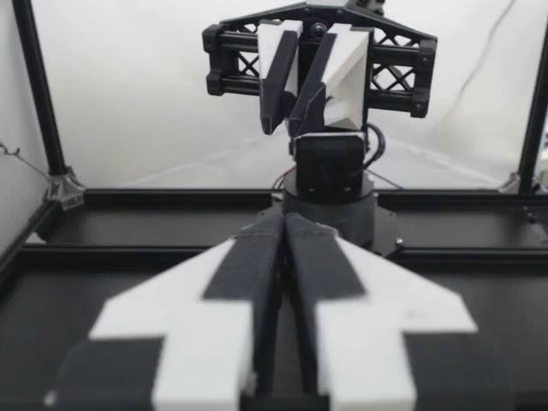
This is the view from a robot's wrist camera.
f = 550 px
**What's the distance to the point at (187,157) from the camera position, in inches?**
30.3

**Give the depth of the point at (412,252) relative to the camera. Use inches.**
24.4

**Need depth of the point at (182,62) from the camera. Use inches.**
27.8

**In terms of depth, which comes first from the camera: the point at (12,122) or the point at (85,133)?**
point at (12,122)

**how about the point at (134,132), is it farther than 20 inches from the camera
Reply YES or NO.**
YES

